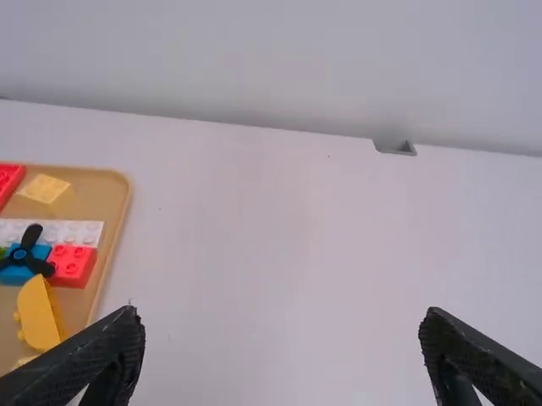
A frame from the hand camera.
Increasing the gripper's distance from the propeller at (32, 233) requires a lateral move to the right.
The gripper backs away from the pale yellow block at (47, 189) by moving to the right.
